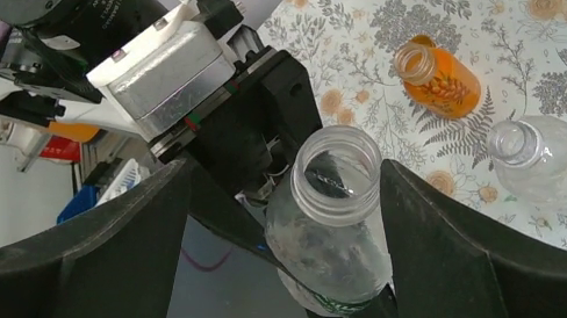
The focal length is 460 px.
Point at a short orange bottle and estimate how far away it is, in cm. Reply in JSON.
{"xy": [439, 81], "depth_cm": 47.2}
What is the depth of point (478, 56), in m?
0.540
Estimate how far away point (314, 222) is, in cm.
19.9
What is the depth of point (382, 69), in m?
0.632
